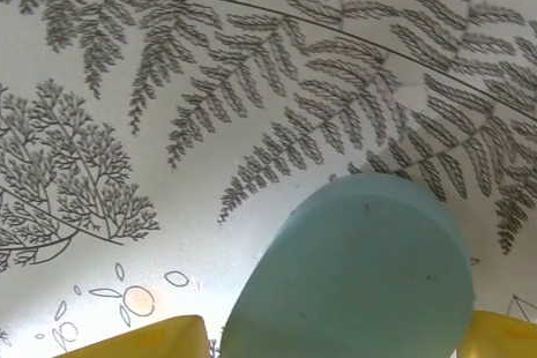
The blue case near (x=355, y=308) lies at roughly 8.8 cm from the camera.
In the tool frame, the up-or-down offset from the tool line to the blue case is 0.9 cm up.
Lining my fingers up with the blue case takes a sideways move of 0.4 cm to the right.
